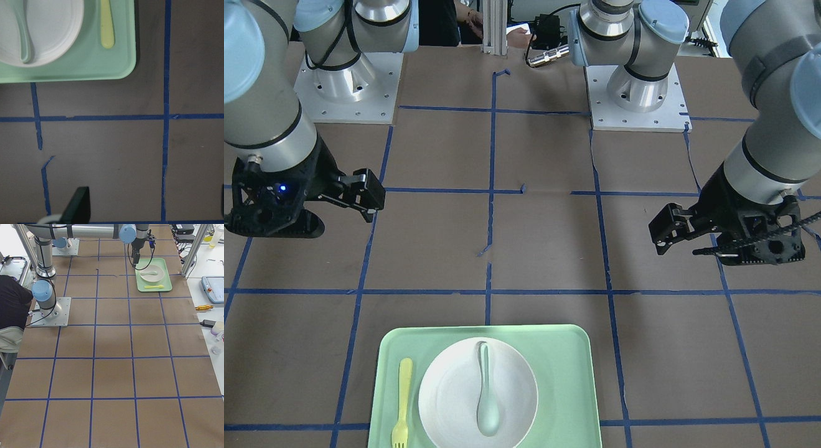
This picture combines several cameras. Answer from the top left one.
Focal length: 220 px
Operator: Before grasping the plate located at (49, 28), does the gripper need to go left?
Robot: yep
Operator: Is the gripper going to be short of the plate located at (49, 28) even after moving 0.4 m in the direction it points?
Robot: nope
